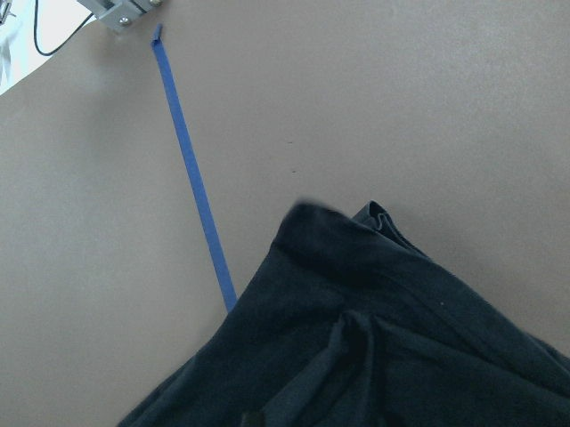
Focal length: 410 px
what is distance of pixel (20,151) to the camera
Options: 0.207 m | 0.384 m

0.384 m

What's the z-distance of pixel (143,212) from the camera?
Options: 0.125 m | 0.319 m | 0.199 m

0.319 m

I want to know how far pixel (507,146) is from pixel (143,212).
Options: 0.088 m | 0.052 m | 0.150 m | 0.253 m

0.253 m

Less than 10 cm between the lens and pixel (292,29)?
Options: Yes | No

No

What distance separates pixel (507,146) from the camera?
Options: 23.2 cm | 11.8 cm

23.2 cm

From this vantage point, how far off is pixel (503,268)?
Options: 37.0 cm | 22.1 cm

22.1 cm

